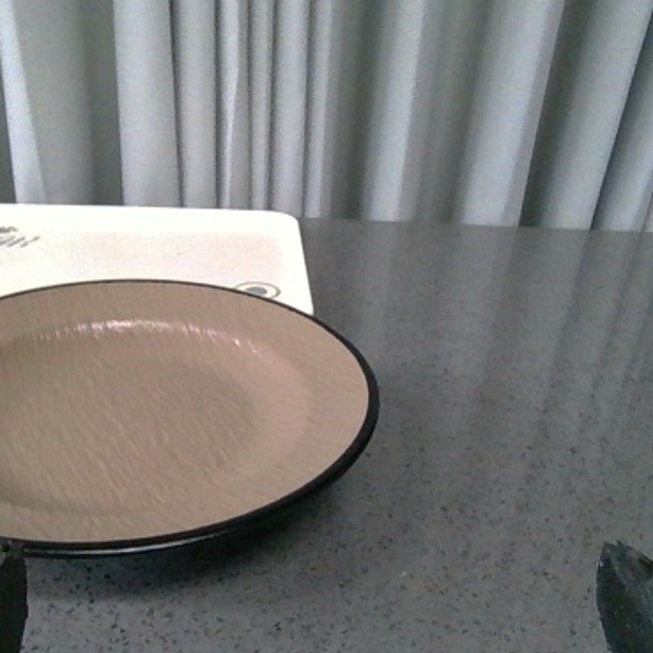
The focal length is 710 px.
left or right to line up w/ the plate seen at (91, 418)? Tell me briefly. The plate seen at (91, 418)? left.
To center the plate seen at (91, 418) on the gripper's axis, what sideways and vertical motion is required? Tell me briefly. Shift 7.8 centimetres left and 10.0 centimetres down.
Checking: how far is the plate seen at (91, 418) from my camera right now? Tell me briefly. Maybe 32.8 centimetres.
